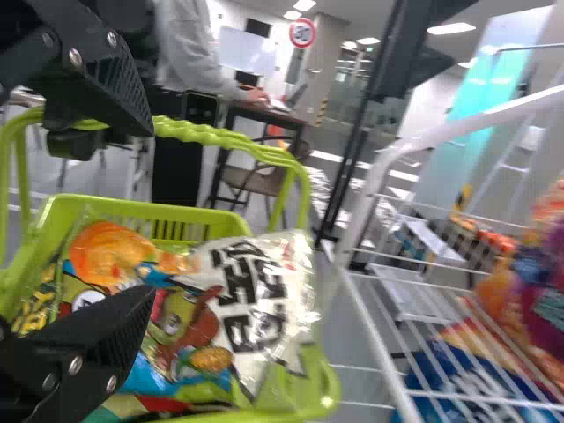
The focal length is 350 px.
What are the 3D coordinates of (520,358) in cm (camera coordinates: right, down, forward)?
(23.9, 15.2, 35.1)

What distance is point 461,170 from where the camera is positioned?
2233mm

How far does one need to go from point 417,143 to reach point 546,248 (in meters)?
0.172

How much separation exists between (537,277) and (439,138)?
17.2 cm

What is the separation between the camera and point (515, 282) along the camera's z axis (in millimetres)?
367

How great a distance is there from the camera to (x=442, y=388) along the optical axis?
37.2 cm

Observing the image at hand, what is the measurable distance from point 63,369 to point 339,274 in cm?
34.4

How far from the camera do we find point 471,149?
7.098 ft

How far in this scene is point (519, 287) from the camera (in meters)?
0.360

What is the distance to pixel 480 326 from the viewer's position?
39.4cm

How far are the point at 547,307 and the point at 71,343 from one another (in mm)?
389

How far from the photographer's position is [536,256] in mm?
362

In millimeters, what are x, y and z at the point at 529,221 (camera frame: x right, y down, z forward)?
(278, 14, 393)

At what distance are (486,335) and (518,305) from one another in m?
0.054

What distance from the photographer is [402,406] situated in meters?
0.254

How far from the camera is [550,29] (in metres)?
1.804

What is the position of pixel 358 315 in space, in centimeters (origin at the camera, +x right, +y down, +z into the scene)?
(7.3, 10.7, 35.0)
